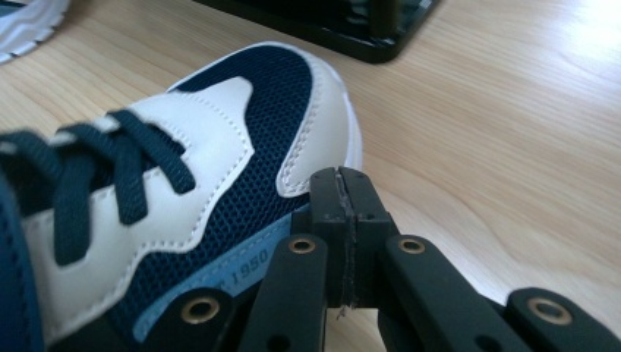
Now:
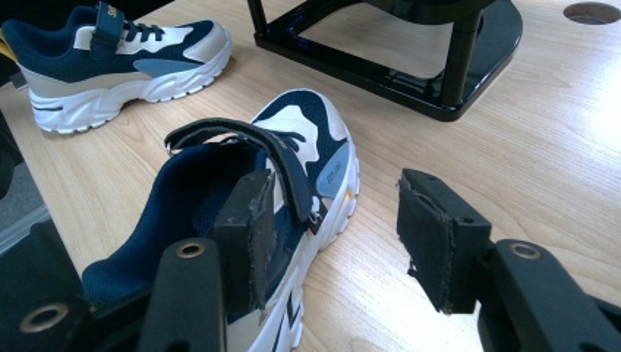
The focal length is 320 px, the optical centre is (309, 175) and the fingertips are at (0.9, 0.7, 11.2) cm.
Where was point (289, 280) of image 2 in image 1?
out of view
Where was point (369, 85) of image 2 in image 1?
[268, 19]
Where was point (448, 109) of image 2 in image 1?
[382, 43]
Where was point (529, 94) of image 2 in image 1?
[502, 9]
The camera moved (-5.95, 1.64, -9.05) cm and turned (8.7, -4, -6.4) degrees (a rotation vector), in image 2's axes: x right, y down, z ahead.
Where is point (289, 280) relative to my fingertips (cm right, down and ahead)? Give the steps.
Same point in image 1: out of view, so can't triangulate
Estimated depth ≈ 15.9 cm
Right of the camera = (x - centre x) * depth / focal length = (289 - 309) * 15.9 / 320 = -1.0 cm
Down from the camera = (y - centre y) * depth / focal length = (280 - 175) * 15.9 / 320 = 5.2 cm
Offset = (right, down, depth) - fingertips = (-1.0, 5.2, 15.9) - (0.9, 0.7, 11.2) = (-1.9, 4.5, 4.7) cm
Would the fingertips close on that exact spot? no
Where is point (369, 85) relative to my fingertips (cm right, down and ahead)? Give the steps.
Same point in image 1: (268, 19)
Lens distortion: small
Corrected for the turn = (268, 19) rotated by (-8.7, 4, 6.4) degrees = (306, 74)
Parallax in x = 306 - 369 = -63 px
Pixels from centre = 306 - 309 = -3 px
Depth = (focal length * move right - pixels from centre * move ahead) / parallax = (320 * (-5.95) - (-3) * (-9.05)) / (-63) = (-1904 - 27.15) / (-63) = -1931.15 / (-63) = 30.7 cm
Right of the camera = (x - centre x) * depth / focal length = (369 - 309) * 30.7 / 320 = 5.8 cm
Down from the camera = (y - centre y) * depth / focal length = (85 - 175) * 30.7 / 320 = -8.6 cm
Offset = (right, down, depth) - fingertips = (5.8, -8.6, 30.7) - (0.9, 0.7, 11.2) = (4.9, -9.3, 19.5) cm
Would the fingertips close on that exact spot? no
